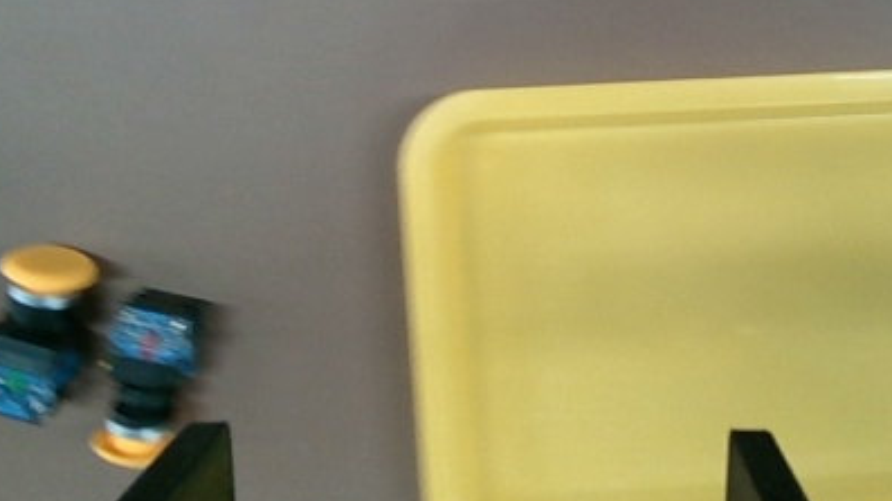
Prompt: If this photo were rotated 180 degrees, would the yellow cap at [39, 268] end up right of centre?
1) no 2) yes
Response: 2

Prompt: From the camera's perspective, if the gripper moves sideways to knock the yellow cap at [39, 268] aside, is the gripper side closest to the yellow cap at [39, 268] its left or right?
1) left 2) right
Response: 1

Prompt: If the yellow tray at [848, 261] must end up exactly halfway across the photo, which way does it travel, left or right?
1) right 2) left
Response: 2

